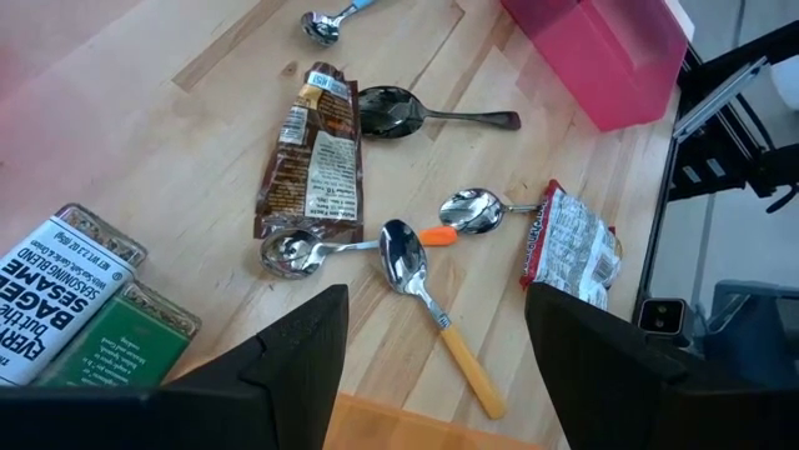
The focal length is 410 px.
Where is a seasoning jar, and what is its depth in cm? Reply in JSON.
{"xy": [65, 269], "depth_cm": 18.1}
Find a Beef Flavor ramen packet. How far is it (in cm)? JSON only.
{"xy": [572, 260], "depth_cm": 38.7}
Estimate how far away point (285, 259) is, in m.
0.251
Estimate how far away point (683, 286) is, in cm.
221.7
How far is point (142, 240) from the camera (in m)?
0.235
